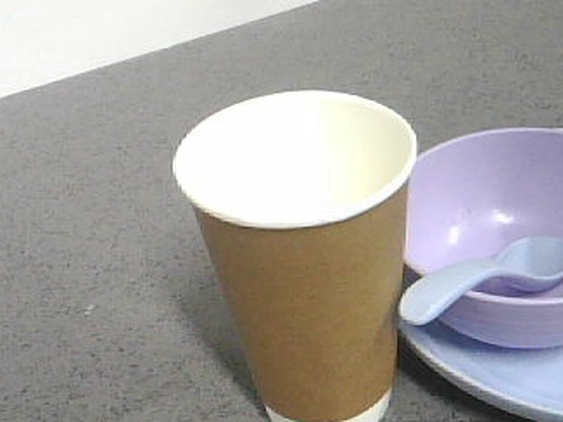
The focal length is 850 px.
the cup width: 7.2 centimeters
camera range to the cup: 35.2 centimeters
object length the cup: 14.1 centimeters
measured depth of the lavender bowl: 45.0 centimeters
